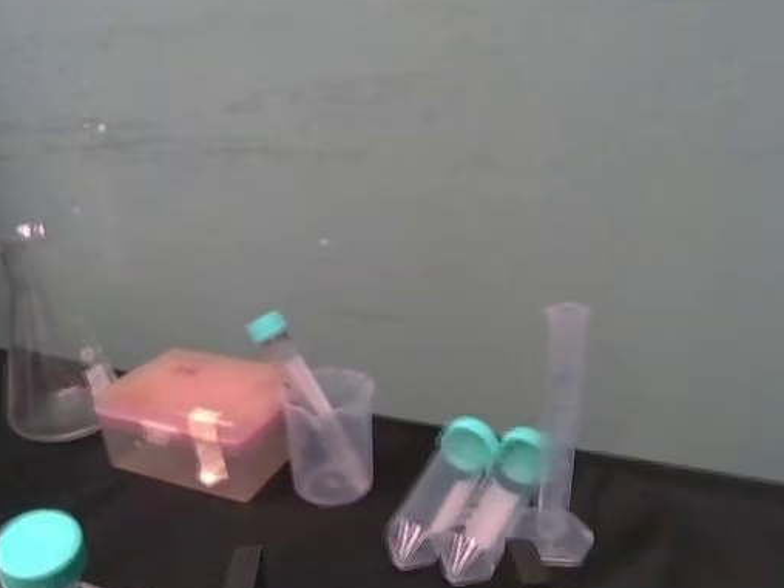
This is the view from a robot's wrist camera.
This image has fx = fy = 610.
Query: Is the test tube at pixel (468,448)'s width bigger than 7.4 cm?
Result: No.
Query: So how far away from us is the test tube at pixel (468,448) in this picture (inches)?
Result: 15.4 in.
